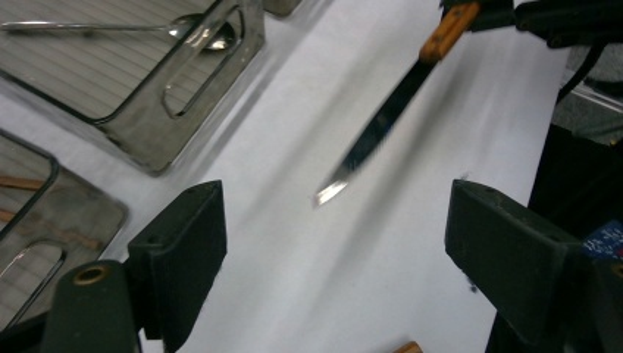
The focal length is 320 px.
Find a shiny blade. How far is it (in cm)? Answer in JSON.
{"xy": [403, 97], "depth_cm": 17.9}
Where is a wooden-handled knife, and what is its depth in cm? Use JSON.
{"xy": [457, 19], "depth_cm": 18.6}
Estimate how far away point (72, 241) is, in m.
0.172
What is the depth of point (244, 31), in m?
0.230
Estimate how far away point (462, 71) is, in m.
0.276
